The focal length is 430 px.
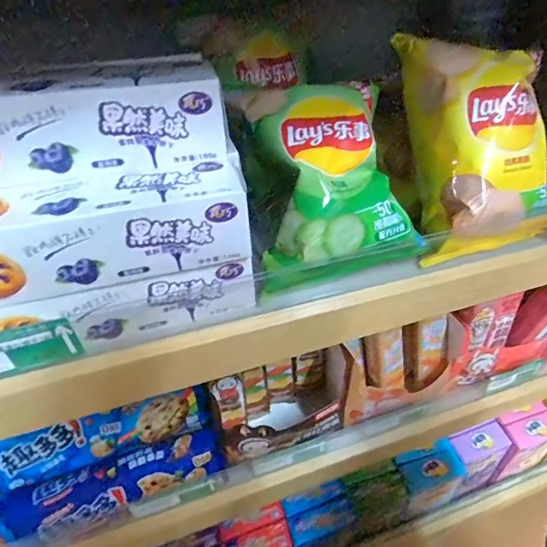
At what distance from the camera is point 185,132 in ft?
0.998

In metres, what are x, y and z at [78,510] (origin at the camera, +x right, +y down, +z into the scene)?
(-0.203, 0.251, 0.473)

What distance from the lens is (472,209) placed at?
0.369 metres

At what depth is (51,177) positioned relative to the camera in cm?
30.0

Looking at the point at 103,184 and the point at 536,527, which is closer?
the point at 103,184

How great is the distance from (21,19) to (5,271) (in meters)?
0.186

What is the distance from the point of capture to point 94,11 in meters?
0.332

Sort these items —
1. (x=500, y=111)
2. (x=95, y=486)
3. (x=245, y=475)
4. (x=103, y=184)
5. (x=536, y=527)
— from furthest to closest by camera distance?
(x=536, y=527) > (x=245, y=475) > (x=95, y=486) > (x=500, y=111) > (x=103, y=184)

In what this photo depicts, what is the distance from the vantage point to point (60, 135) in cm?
28.8

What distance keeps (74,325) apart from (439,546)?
2.799 ft

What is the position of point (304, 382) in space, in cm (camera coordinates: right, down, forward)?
(4.3, 14.8, 57.9)

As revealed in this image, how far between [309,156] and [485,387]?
0.452 metres

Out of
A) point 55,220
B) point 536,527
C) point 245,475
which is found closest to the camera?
point 55,220

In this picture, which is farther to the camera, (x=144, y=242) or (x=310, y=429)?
(x=310, y=429)

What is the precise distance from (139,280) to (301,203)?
132 mm

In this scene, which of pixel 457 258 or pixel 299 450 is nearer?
pixel 457 258

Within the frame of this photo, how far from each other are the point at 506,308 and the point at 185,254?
0.425 meters

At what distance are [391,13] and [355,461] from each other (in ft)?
1.788

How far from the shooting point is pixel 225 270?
13.10 inches

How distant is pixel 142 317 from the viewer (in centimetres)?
33.3

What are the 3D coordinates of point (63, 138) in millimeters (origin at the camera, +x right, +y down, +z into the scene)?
(-133, -86, 290)

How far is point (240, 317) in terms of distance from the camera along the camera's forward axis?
35.9 centimetres

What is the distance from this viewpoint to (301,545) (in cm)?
60.6
